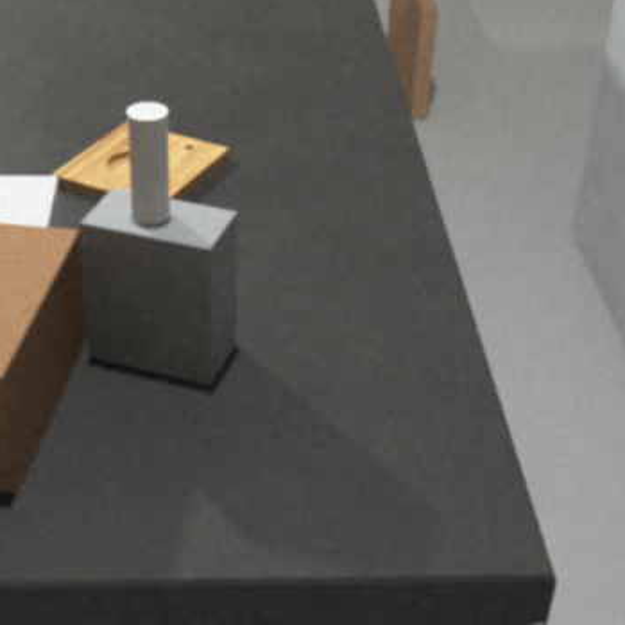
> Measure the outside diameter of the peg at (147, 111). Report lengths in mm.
18
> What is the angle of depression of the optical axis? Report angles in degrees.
34
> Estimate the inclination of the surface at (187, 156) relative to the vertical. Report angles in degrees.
89
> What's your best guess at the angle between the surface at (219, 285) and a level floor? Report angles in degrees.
90
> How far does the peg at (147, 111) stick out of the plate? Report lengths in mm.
53
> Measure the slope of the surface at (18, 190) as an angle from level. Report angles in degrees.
0
